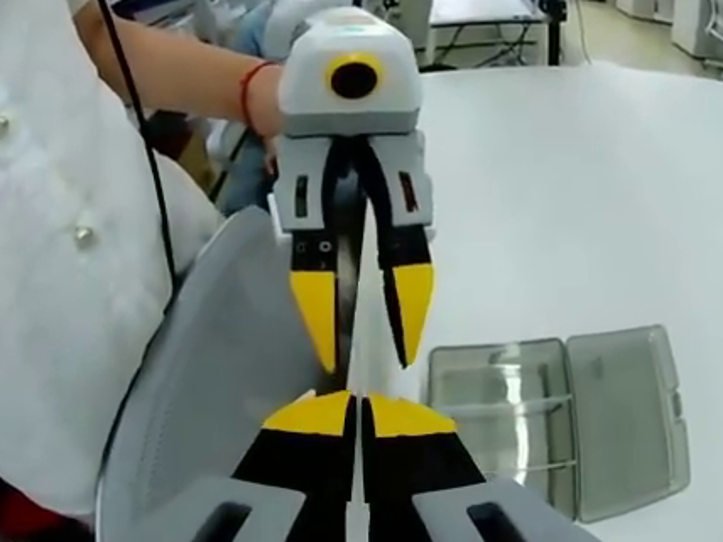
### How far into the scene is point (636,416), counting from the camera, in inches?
Looks like 8.6 inches.

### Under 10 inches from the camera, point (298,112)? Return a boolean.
True

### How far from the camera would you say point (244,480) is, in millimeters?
It's 63 millimeters away.

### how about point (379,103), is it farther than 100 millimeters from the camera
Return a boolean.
True

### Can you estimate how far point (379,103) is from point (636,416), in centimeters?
31.1 centimeters or so.

